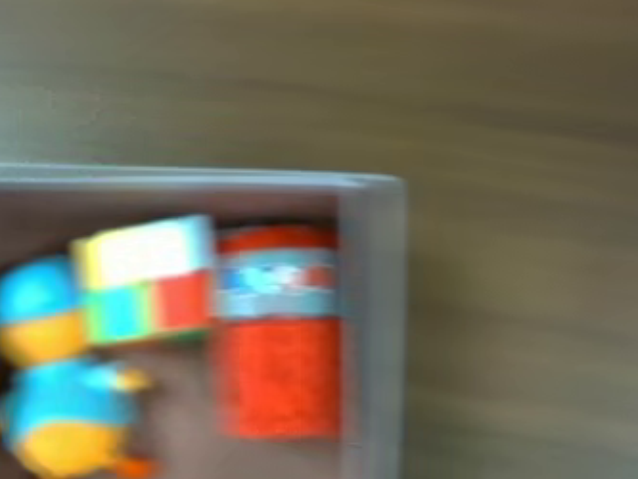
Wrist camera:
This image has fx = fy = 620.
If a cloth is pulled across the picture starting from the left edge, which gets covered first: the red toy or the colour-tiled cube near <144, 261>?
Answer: the colour-tiled cube
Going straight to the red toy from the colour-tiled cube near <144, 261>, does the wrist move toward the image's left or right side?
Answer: right
